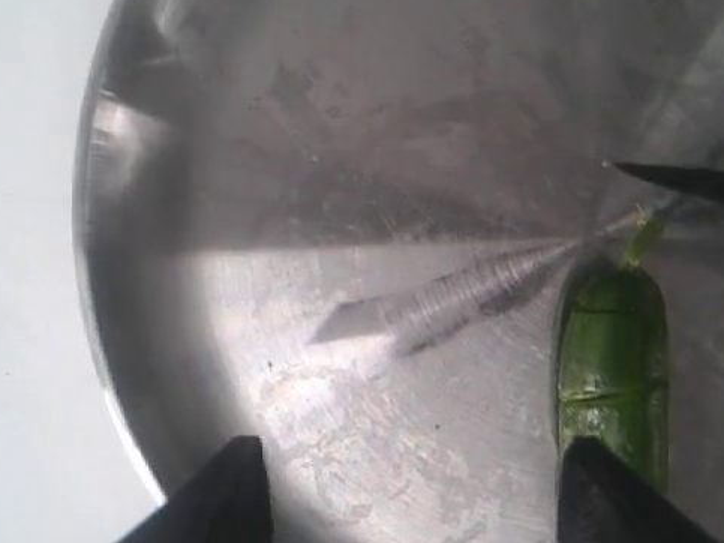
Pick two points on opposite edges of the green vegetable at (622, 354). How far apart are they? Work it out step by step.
Physical size ~ 2.6 cm
Edge pixels: (559, 354), (666, 354)
Apparent size = 666 - 559 = 107 px
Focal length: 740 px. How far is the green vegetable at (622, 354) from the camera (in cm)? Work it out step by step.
Depth = focal length * physical size / apparent size = 740 * 2.6 / 107 = 18.0 cm
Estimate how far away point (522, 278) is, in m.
0.197
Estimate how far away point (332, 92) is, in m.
0.195
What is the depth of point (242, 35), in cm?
19.3
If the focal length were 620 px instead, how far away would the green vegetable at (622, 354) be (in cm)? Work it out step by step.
Depth = focal length * physical size / apparent size = 620 * 2.6 / 107 = 15.1 cm
